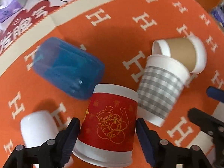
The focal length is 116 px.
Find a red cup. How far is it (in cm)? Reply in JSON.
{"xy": [109, 128], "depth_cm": 10.4}
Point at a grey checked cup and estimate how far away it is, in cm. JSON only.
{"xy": [161, 90], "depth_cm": 13.6}
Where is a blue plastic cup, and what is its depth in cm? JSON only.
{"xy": [67, 68], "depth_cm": 15.2}
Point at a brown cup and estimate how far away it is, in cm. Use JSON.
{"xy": [182, 53], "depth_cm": 15.0}
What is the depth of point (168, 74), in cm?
13.4
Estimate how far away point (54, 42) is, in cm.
15.6
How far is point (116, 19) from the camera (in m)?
0.232
